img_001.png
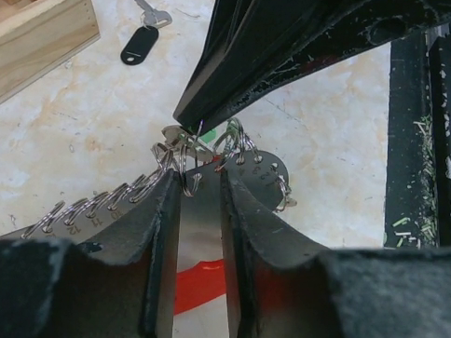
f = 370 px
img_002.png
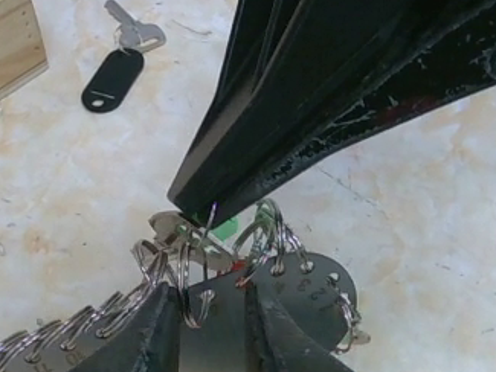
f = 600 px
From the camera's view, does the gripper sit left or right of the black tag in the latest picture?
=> right
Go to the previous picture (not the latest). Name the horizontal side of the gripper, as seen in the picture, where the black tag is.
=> left
